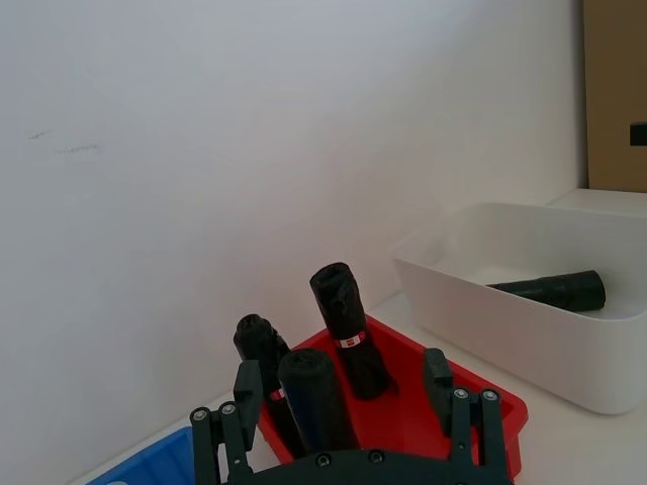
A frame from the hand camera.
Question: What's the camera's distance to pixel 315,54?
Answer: 20.4 inches, roughly.

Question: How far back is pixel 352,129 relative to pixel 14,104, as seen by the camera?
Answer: It's 7.0 inches farther away.

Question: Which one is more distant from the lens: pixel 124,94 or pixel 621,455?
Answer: It's pixel 124,94.

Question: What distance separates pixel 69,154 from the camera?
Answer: Roughly 16.2 inches.

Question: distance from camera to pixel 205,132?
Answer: I'd estimate 18.6 inches.

